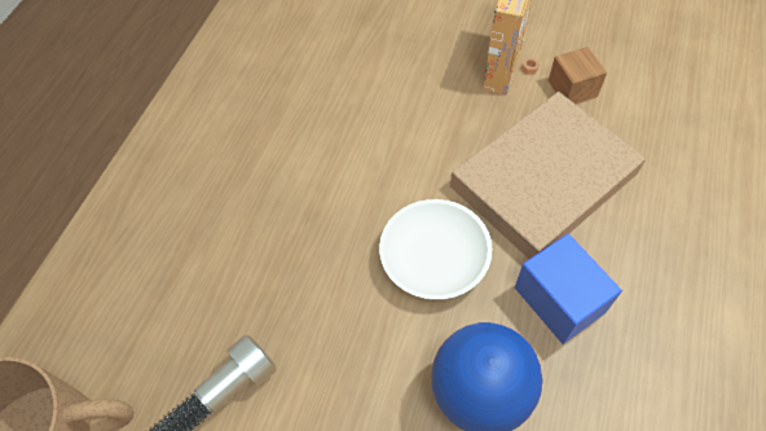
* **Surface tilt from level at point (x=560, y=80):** 90°
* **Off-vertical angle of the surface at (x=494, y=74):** 0°
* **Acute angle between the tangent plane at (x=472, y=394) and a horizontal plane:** 37°
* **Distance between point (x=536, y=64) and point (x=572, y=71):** 4.5 cm
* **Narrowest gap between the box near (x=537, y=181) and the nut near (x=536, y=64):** 3.9 cm
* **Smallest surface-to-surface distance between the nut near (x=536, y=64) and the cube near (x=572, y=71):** 1.3 cm
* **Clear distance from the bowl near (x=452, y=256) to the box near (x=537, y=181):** 1.1 cm
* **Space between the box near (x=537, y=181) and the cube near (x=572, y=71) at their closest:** 0.7 cm
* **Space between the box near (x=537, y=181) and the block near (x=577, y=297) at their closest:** 0.6 cm
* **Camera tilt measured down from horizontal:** 59°
